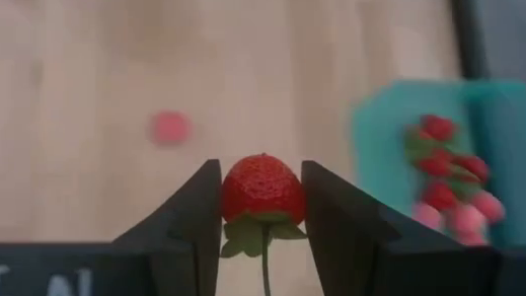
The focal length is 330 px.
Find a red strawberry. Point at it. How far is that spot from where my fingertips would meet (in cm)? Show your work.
Where the fingertips would meet: pixel (258, 185), depth ≈ 10.9 cm
Red strawberry: pixel (263, 187), depth ≈ 8.9 cm
Ahead = object depth - fingertip depth = 8.9 - 10.9 = -2.0 cm
Right of the fingertips ≈ -0.1 cm
Down from the fingertips ≈ -0.3 cm
Distance = √(ahead² + right² + down²) = √((-2.0)² + (-0.1)² + (-0.3)²) = 2.0 cm
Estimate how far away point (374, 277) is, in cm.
6.1
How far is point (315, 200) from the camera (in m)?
0.087
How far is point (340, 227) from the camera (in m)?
0.074
